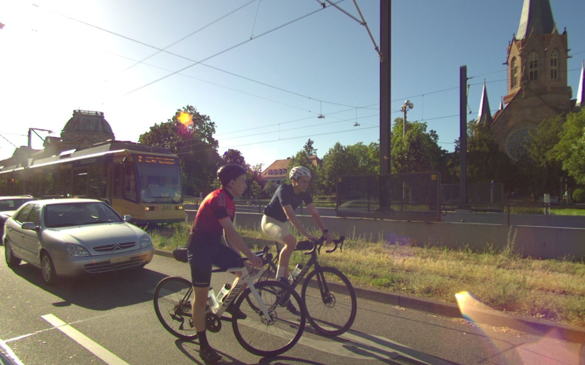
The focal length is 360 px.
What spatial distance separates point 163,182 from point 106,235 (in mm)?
9408

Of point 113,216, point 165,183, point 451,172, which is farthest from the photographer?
point 451,172

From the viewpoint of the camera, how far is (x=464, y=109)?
53.1 feet

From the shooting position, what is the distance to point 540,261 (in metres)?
7.18

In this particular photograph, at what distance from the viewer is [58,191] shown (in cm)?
1661

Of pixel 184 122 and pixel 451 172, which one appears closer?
pixel 451 172

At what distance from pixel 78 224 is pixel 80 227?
1247 millimetres

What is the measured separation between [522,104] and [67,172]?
8753 cm

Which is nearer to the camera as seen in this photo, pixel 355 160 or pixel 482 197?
pixel 482 197

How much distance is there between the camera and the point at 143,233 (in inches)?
262

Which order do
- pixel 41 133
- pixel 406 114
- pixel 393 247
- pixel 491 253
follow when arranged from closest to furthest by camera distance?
pixel 491 253, pixel 393 247, pixel 41 133, pixel 406 114

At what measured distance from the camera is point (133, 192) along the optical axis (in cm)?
1364

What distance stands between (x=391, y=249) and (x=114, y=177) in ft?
33.7

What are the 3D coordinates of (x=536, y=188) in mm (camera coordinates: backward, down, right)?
(-60942, 978, 41028)

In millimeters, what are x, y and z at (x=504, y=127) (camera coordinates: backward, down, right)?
(-80253, -11872, 46809)

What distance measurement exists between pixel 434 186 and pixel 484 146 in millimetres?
62032

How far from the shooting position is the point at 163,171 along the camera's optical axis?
14309mm

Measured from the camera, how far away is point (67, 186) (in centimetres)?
1595

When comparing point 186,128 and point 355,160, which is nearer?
point 186,128

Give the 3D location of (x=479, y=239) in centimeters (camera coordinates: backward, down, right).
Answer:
(-834, 128, 433)

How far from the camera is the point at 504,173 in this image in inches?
2345

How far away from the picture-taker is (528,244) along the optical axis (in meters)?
7.74

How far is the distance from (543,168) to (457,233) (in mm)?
61113
